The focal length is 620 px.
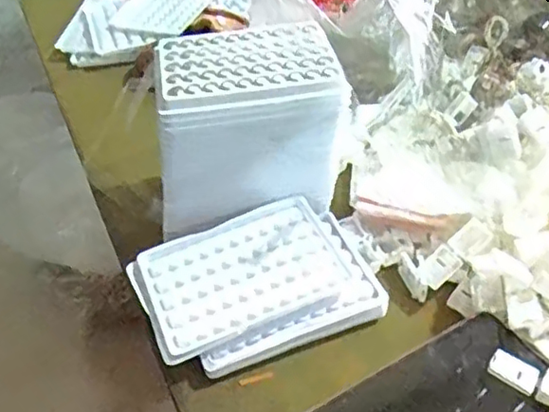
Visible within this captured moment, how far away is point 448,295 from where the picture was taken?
443mm

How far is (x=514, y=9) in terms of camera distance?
0.62m

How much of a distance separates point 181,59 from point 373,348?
0.789 ft

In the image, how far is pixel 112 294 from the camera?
129.6cm

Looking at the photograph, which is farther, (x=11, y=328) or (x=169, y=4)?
(x=11, y=328)

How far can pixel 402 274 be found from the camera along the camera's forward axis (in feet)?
1.50

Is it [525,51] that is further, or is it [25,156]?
[25,156]

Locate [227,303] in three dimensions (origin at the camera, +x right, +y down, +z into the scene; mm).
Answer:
(-31, 64, 410)

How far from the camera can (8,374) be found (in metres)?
1.31

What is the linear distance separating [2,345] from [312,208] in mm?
1145

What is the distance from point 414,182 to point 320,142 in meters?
0.09

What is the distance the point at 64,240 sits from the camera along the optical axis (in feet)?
4.08

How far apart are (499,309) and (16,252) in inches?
46.08

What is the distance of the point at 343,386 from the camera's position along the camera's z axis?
0.38 metres

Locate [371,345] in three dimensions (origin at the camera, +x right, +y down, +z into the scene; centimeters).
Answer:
(6.3, 9.1, 41.0)

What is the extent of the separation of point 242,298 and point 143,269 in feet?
0.25

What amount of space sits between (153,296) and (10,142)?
0.99 metres

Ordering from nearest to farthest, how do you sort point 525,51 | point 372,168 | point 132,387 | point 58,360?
point 372,168
point 525,51
point 132,387
point 58,360

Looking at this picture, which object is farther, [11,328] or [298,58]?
[11,328]

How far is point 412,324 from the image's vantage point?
42.7cm

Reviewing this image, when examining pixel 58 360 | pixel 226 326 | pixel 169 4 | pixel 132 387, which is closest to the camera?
pixel 226 326

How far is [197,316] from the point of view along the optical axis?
40.5 centimetres

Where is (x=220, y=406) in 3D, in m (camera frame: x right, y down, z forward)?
(-0.034, 0.127, 0.393)
